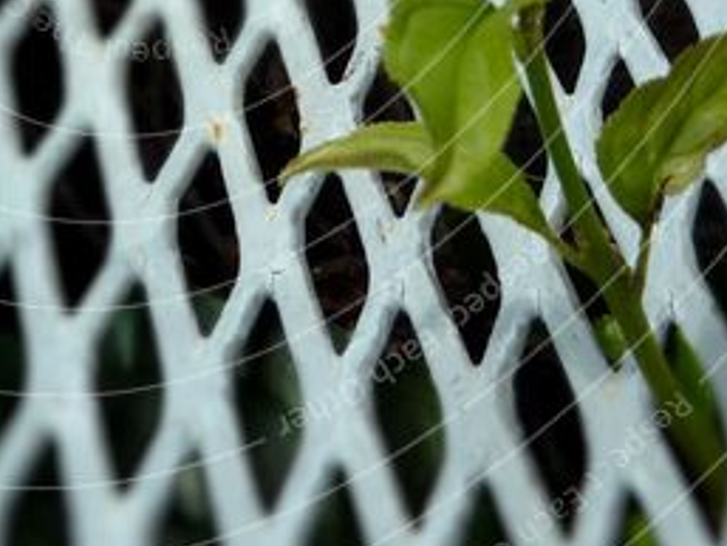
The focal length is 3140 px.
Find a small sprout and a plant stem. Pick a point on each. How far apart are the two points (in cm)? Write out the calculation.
Small sprout: at (513, 63), depth ≈ 22.3 cm
Plant stem: at (615, 273), depth ≈ 22.7 cm
Offset across the image ≈ 1.7 cm
Depth offset = 22.7 - 22.3 = 0.4 cm
Total distance = √(offset across the image² + depth offset²) = √(1.7² + 0.4²) = 1.7 cm
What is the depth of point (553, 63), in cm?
23.5
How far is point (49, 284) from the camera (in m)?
0.250
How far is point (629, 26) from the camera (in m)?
0.239
